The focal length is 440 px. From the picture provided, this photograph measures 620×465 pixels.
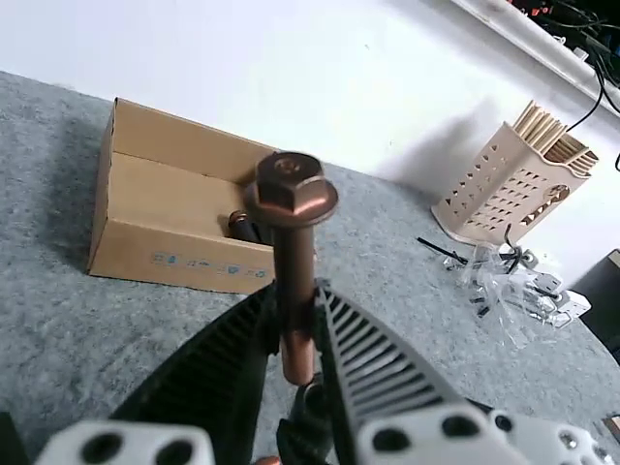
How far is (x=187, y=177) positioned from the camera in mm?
410

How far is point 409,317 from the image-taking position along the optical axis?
1.400 ft

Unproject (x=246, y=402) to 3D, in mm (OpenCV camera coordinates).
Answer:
(-13, 36, 92)

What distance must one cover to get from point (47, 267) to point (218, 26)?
0.937ft

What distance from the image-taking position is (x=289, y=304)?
0.115 meters

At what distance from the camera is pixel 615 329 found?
162.0 cm

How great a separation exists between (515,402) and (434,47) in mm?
419

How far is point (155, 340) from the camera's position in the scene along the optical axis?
0.889 feet

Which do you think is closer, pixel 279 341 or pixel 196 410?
pixel 196 410

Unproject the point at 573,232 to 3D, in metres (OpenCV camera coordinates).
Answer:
(0.648, -0.003, 1.079)

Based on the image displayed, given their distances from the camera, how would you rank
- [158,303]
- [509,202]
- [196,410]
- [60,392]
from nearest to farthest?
[196,410]
[60,392]
[158,303]
[509,202]

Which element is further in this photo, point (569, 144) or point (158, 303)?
point (569, 144)

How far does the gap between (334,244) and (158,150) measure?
0.637 feet

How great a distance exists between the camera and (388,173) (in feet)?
2.204

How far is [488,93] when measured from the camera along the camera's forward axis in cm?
64.3

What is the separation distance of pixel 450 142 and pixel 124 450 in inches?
26.72

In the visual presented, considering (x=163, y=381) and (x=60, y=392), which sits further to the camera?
(x=60, y=392)

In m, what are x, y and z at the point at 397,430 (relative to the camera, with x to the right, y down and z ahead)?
(0.016, 0.035, 0.078)

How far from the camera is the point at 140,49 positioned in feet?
1.382

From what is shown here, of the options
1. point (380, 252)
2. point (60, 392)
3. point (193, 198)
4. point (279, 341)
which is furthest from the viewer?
point (380, 252)

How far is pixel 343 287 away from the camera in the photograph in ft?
1.343

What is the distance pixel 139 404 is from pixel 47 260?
0.230 metres

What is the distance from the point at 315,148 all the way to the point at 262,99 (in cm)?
10.8
